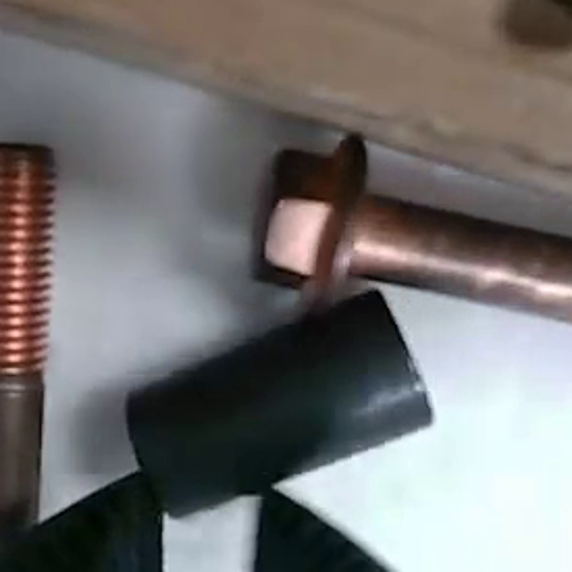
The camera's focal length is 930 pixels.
1. Measured side to side, is the black sleeve @ (281, 400) larger than 1.5 inches? Yes or no?
No.
2. Give the 3D distance separating the loose bolt @ (9, 323) and the black sleeve @ (281, 400). Reply in plain English.
Roughly 1.4 inches in a straight line.
3. How long is the black sleeve @ (281, 400) please? Reply in plain English.
Approximately 1.5 inches.
